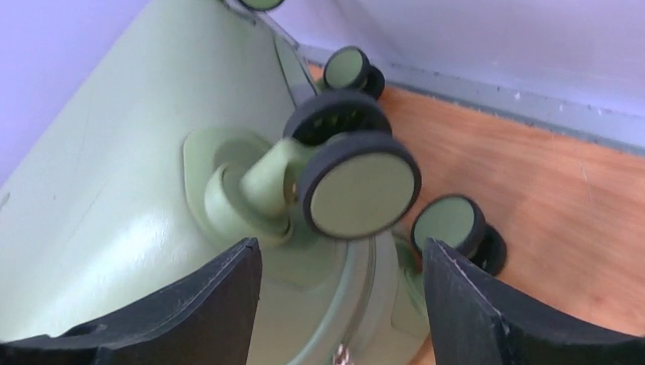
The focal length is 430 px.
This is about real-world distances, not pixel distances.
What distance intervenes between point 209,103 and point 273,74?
93 millimetres

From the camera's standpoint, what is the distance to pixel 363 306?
23.3cm

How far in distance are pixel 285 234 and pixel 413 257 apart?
143 mm

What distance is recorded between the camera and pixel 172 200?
0.634 ft

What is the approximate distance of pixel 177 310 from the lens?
0.086m

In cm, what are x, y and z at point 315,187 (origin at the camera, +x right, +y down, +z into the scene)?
(-0.2, 0.2, 17.2)

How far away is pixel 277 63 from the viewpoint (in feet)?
1.183

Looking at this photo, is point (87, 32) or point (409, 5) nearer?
point (409, 5)

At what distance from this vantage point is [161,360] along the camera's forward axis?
71 mm

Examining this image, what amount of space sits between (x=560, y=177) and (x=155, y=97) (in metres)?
0.284

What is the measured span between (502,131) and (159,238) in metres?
0.293

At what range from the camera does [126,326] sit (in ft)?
0.247

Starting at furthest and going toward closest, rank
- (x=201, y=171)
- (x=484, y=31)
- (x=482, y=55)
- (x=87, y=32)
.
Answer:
(x=87, y=32), (x=482, y=55), (x=484, y=31), (x=201, y=171)

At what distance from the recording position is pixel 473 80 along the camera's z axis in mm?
431

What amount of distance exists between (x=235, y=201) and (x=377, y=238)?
9.7 cm

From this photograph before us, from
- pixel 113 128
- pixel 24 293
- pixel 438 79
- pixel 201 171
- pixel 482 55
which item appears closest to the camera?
pixel 201 171

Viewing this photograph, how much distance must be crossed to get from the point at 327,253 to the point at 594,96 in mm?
254

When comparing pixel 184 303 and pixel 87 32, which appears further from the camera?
pixel 87 32

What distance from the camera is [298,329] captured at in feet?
0.674

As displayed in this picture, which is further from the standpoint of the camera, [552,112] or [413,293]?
[552,112]

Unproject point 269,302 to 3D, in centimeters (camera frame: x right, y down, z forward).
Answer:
(-2.3, 5.4, 19.3)

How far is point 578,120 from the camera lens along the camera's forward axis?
1.114 feet

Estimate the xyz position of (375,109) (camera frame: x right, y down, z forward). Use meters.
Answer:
(0.025, -0.034, 0.198)
